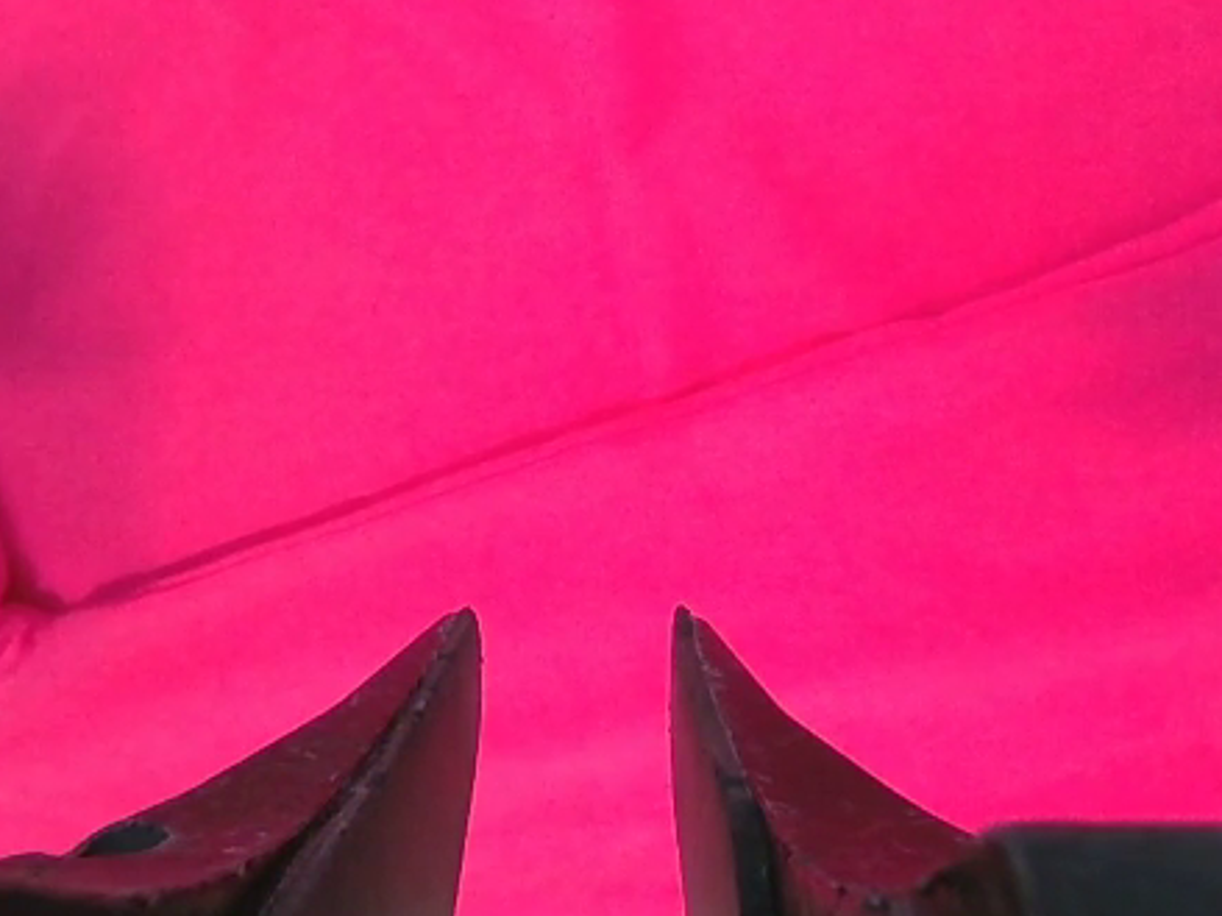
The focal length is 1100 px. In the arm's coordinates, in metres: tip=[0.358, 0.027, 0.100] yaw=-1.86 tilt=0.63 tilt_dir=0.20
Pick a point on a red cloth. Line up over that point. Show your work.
Red cloth: at (249, 257)
Spot straight below the gripper: (728, 462)
Offset right in the picture ≈ -0.112 m
Offset up in the picture ≈ 0.039 m
Picture right, in the arm's axes = (cos(yaw), sin(yaw)) = (cos(-1.86), sin(-1.86)) = (-0.285, -0.958)
Picture up, in the arm's axes = (-sin(yaw), cos(yaw)) = (0.958, -0.285)
Move = offset right × picture right + offset up × picture up = -0.112 × (-0.285, -0.958) + 0.039 × (0.958, -0.285) = (0.069, 0.096) m
Target = tip + move = (0.358, 0.027) + (0.069, 0.096) = (0.427, 0.123) m
Distance to move = √(0.069² + 0.096²) = 0.118 m
Lined up before moving (within 0.02 m)? 0.118 ≥ 0.02, so no
